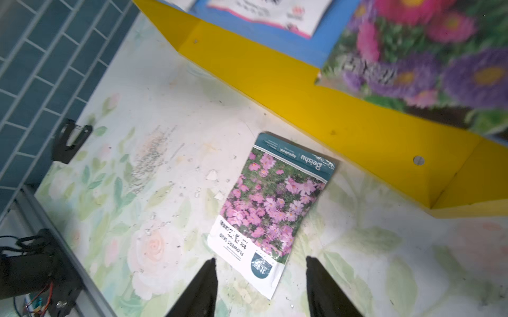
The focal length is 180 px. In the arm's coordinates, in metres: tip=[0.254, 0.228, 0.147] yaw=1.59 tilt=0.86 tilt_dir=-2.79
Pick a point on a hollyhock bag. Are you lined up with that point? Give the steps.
Hollyhock bag: at (284, 176)
Going straight down, the gripper lands at: (297, 247)
Offset right in the image ≈ -0.010 m
Offset up in the image ≈ 0.081 m
Image right, in the arm's axes = (cos(yaw), sin(yaw)) = (cos(1.59), sin(1.59)) = (-0.019, 1.000)
Image up, in the arm's axes = (-sin(yaw), cos(yaw)) = (-1.000, -0.019)
Move = offset right × image right + offset up × image up = -0.010 × (-0.019, 1.000) + 0.081 × (-1.000, -0.019) = (-0.081, -0.012) m
Target = tip + move = (0.254, 0.228) + (-0.081, -0.012) = (0.173, 0.216) m
Length of the move = √((-0.081)² + (-0.012)²) = 0.082 m
Lined up (within 0.02 m)? 0.082 ≥ 0.02, so no
